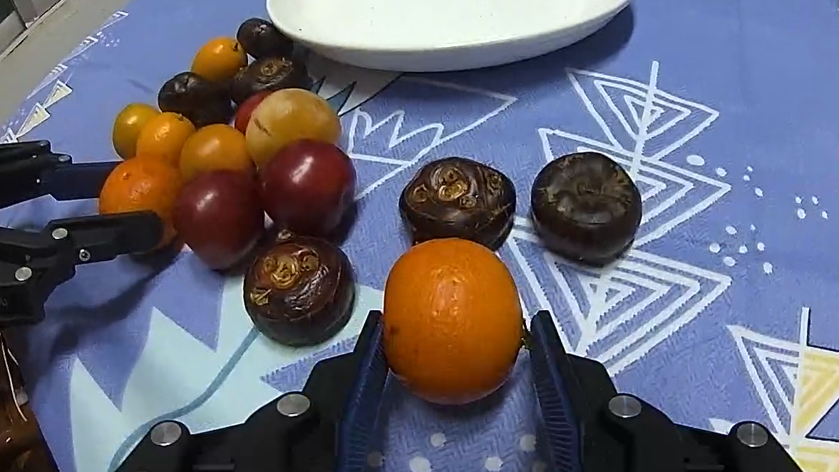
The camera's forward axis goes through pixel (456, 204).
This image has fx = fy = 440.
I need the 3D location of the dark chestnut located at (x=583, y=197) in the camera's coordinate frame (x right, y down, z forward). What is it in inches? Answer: 1.7, -0.2, 5.9
